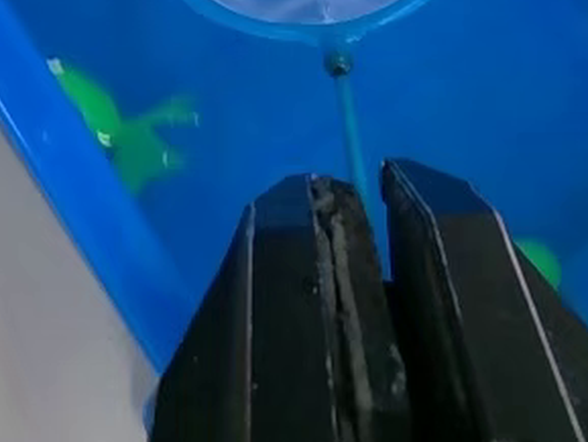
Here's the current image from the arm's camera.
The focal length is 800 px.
Question: What's the camera's distance to the surface at (332, 296)?
Answer: 69 mm

Question: Tell me the distance from the viewpoint to the surface at (310, 9).
Answer: 170 mm

Question: How far does the surface at (114, 208) lie from the point of view of this shot?
Answer: 124 mm

Question: What distance is the surface at (43, 188) from the camera at?
Answer: 122 mm

